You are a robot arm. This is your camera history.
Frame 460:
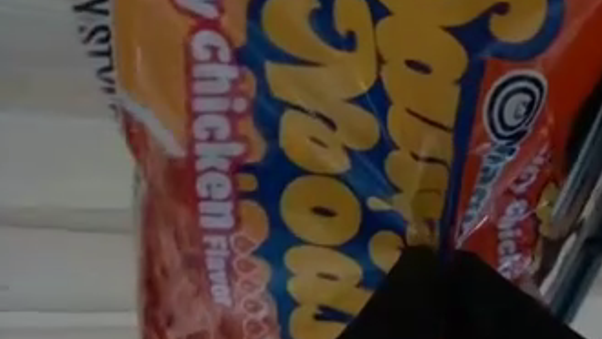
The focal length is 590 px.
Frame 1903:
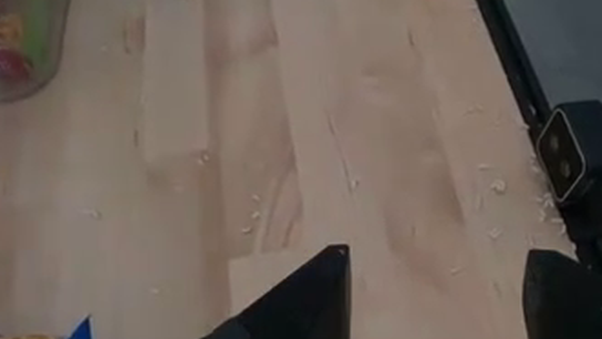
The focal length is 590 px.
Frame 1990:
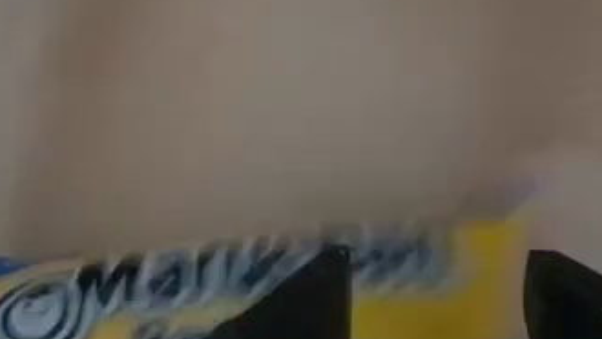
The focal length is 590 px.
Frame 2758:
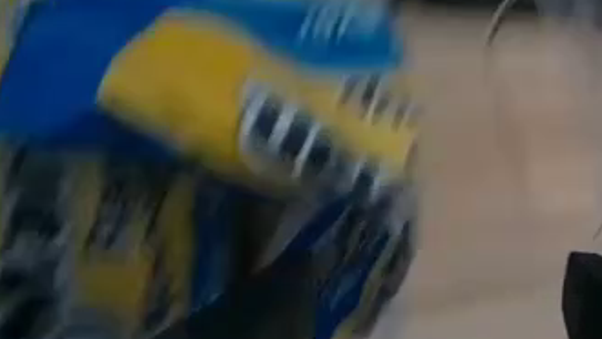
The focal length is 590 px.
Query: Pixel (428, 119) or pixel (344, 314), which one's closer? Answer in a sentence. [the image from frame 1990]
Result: Of the two, pixel (344, 314) and pixel (428, 119), the one nearest the camera is pixel (344, 314).
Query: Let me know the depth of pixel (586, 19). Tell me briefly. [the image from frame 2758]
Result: The image puts pixel (586, 19) at a depth of 26.8 cm.
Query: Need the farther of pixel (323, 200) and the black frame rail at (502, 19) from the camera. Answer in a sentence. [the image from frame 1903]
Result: Ranking pixel (323, 200) and the black frame rail at (502, 19) by depth, the farther comes out as the black frame rail at (502, 19).
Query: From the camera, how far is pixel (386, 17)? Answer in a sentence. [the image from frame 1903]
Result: From where the picture was taken, pixel (386, 17) is about 43.2 cm away.
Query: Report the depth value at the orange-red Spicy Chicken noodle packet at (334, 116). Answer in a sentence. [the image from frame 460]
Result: From where the picture was taken, the orange-red Spicy Chicken noodle packet at (334, 116) is about 11.4 cm away.
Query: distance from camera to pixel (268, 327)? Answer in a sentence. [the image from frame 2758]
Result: Relative to the camera, pixel (268, 327) sits at a depth of 7.9 cm.
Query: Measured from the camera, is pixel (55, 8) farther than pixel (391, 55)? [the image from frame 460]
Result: yes
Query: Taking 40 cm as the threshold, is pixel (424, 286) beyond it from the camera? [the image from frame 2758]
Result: no
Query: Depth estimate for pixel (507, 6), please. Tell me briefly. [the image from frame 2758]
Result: The distance between the lens and pixel (507, 6) is 25.0 cm.
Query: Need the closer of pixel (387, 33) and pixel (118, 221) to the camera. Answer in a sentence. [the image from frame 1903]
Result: For pixel (387, 33) versus pixel (118, 221), closer to the camera is pixel (118, 221).
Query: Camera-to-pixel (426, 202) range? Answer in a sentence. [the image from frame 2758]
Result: From where the picture was taken, pixel (426, 202) is about 21.5 cm away.
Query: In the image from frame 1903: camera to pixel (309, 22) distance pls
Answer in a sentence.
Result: Judging by eye, pixel (309, 22) is 43.7 cm from the camera.
